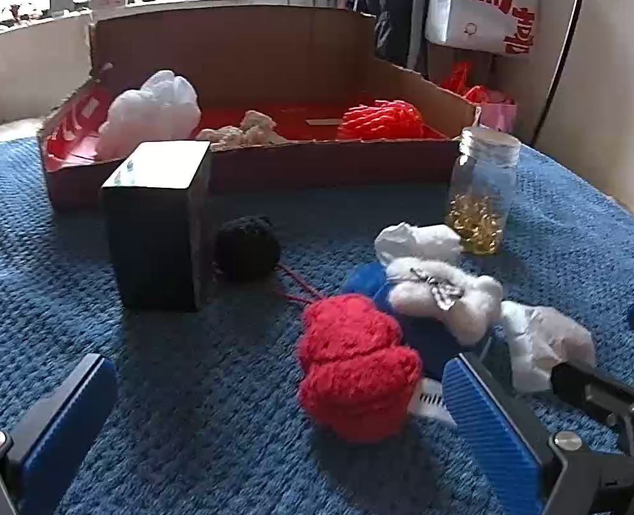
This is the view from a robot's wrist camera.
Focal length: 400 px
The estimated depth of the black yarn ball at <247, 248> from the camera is 20.6 centimetres.
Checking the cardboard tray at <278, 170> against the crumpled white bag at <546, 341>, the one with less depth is the crumpled white bag.
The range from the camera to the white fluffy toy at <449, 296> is 16.9 centimetres.
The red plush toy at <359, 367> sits 13.6 centimetres from the camera.
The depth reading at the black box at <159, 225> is 16.2 centimetres.
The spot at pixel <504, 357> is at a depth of 17.9 centimetres.
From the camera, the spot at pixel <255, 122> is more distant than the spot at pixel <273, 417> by 20.1 centimetres.
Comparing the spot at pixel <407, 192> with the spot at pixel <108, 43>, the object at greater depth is the spot at pixel <108, 43>.
